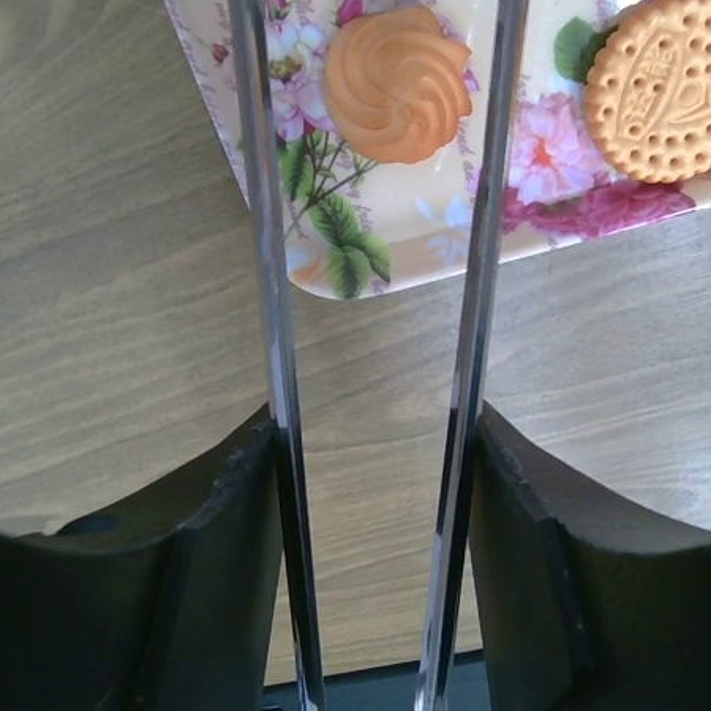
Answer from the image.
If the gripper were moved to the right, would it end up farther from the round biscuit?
Nope.
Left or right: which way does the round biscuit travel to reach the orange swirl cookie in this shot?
left
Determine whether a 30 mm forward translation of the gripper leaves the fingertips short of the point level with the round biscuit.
Yep.
